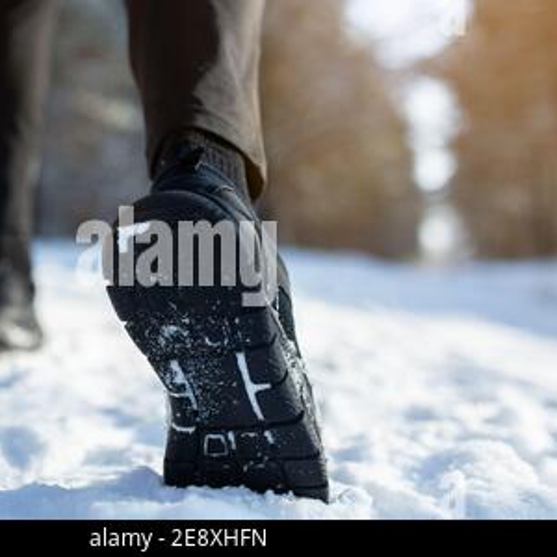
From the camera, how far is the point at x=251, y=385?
About 96.6cm.
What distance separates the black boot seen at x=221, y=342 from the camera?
About 97.1cm.
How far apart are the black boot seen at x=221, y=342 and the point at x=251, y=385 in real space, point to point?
About 3.9cm.
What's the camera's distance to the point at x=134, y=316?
About 98.8cm.
